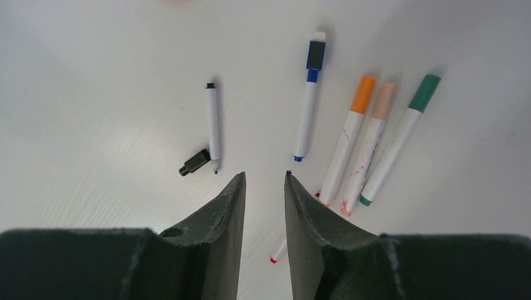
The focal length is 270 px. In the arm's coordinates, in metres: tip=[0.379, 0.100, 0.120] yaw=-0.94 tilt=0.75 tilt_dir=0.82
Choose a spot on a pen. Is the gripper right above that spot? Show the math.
Pen: at (412, 115)
Going straight down, the gripper lands at: (284, 150)
Offset right in the picture ~ 0.107 m
Offset up in the picture ~ 0.033 m
Picture right, in the arm's axes = (cos(yaw), sin(yaw)) = (cos(-0.94), sin(-0.94)) = (0.590, -0.808)
Picture up, in the arm's axes = (-sin(yaw), cos(yaw)) = (0.808, 0.590)
Move = offset right * picture right + offset up * picture up = 0.107 * (0.590, -0.808) + 0.033 * (0.808, 0.590) = (0.090, -0.067) m
New position = tip + move = (0.379, 0.100) + (0.090, -0.067) = (0.469, 0.033) m
Distance to move = sqrt(0.090**2 + (-0.067)**2) = 0.112 m
Lined up (within 0.02 m)? 0.112 >= 0.02, so no
